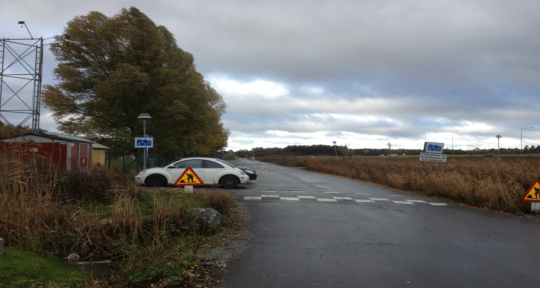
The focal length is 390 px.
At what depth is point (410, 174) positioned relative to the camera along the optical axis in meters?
20.3

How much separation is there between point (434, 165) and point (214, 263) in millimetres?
23832

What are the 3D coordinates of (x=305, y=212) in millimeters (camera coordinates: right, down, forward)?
(1000, 1917, 10908)

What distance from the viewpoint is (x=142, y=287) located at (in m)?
4.77

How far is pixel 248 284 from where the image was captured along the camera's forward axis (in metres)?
4.83

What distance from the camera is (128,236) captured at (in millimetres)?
6940

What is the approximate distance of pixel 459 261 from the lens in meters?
6.04

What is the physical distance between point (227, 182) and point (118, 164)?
44.6ft

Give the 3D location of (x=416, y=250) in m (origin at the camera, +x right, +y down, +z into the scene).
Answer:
(2.53, 1.84, 6.68)

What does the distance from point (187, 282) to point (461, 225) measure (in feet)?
23.2

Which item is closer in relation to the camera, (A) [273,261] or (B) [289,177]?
(A) [273,261]

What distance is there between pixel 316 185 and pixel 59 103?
19.3m

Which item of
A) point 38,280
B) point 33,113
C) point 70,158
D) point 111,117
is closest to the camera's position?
point 38,280

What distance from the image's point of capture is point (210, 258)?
5.98m

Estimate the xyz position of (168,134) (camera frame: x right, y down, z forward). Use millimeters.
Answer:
(-7478, -691, 28385)

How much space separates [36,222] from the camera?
22.2 feet

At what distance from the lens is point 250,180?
22.9 m

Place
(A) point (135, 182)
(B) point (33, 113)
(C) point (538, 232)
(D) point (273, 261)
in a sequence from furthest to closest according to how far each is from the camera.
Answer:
(B) point (33, 113)
(A) point (135, 182)
(C) point (538, 232)
(D) point (273, 261)

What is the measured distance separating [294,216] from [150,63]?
70.6 feet

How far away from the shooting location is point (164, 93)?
2797 centimetres

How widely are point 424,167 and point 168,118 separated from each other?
60.1ft

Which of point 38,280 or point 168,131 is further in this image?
point 168,131

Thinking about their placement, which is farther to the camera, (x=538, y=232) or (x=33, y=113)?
(x=33, y=113)
